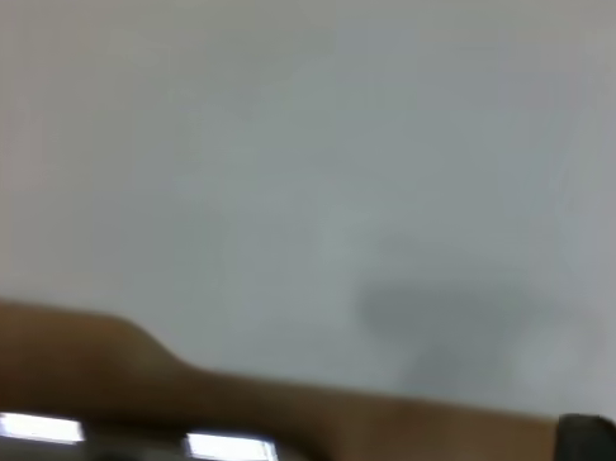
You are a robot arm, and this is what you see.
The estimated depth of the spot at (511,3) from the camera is 46.3 cm.
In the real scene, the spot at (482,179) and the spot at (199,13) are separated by 19.5 cm, point to point.
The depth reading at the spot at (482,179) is 45.9 cm.
